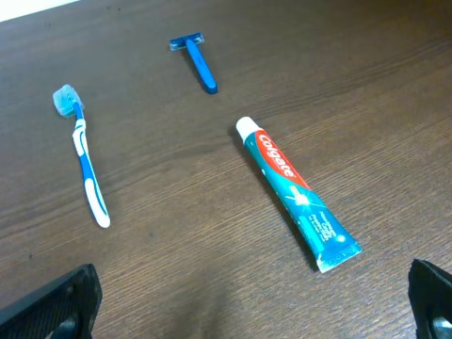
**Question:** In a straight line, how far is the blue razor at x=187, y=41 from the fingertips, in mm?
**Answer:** ~333 mm.

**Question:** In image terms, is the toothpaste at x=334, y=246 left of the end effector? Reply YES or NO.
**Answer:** NO.

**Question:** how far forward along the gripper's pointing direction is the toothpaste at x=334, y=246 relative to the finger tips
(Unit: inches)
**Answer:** ~3.6 in.

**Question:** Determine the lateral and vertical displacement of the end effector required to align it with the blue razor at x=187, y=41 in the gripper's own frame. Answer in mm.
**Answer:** Left by 70 mm, up by 58 mm.

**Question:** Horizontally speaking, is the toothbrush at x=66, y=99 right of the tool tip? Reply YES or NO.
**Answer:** NO.

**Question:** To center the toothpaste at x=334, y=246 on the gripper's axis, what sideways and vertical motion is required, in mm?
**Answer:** Right by 59 mm, down by 61 mm.

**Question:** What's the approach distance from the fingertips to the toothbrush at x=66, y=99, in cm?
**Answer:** ~24.3 cm.

